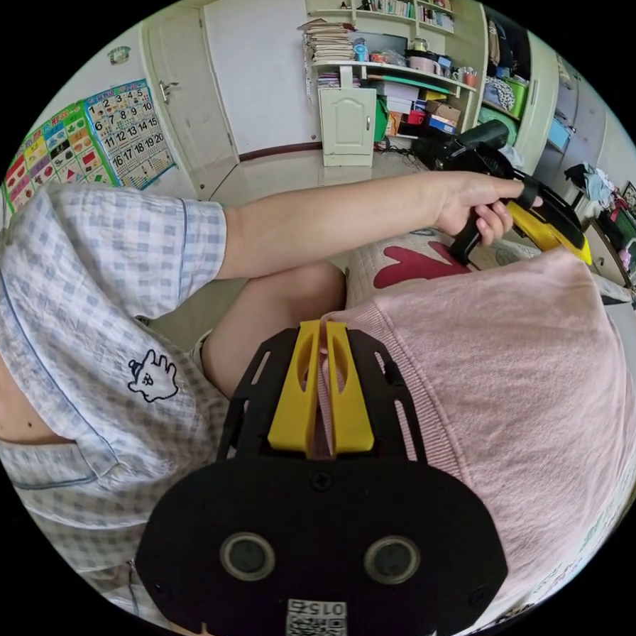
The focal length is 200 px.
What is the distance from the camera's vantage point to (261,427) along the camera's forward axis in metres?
0.061

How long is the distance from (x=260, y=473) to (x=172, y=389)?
21.1cm

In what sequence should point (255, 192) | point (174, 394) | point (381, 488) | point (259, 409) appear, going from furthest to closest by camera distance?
point (255, 192) → point (174, 394) → point (259, 409) → point (381, 488)

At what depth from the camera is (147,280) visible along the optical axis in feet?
0.515

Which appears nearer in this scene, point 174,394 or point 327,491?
point 327,491

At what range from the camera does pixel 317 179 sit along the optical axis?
1.342 metres

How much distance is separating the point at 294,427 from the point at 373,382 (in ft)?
0.120

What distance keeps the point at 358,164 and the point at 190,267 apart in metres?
1.907

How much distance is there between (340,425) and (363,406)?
0.012 metres

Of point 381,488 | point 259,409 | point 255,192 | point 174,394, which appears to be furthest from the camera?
point 255,192

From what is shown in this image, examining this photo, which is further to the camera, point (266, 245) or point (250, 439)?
point (266, 245)

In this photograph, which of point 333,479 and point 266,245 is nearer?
point 333,479

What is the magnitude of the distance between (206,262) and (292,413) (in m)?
0.192

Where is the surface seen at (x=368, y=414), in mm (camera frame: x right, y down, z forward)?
(18, 35, 65)

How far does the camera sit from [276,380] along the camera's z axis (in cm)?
8.0

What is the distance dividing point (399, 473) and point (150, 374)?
0.237 m

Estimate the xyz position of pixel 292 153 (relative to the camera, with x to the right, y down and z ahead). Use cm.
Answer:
(-29.1, -174.7, 169.5)

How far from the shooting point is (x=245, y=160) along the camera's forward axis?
1.732 m

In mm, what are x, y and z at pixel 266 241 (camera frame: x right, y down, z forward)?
(-57, -83, 205)

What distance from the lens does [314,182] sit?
1317 millimetres

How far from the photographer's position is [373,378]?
79 mm

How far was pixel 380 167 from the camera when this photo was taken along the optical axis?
1416 millimetres

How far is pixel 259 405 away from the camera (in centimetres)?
6.9
